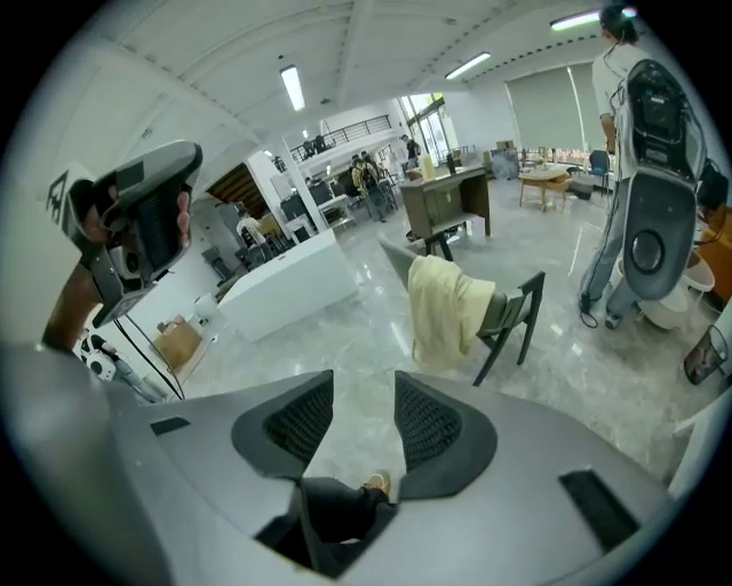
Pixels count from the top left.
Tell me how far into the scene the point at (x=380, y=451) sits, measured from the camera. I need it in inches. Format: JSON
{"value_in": 26.5}
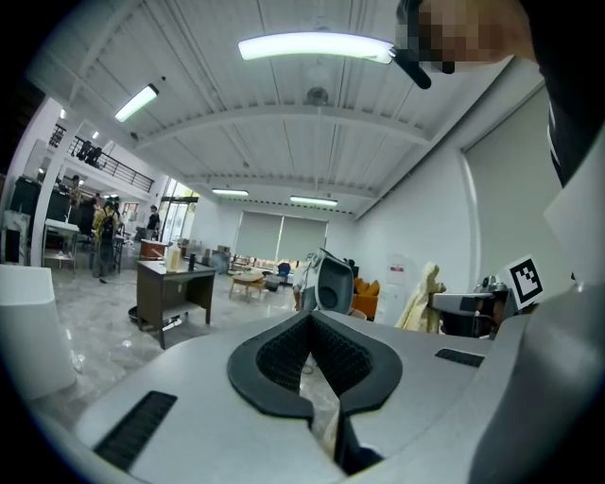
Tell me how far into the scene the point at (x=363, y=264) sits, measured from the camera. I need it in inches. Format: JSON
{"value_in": 153.1}
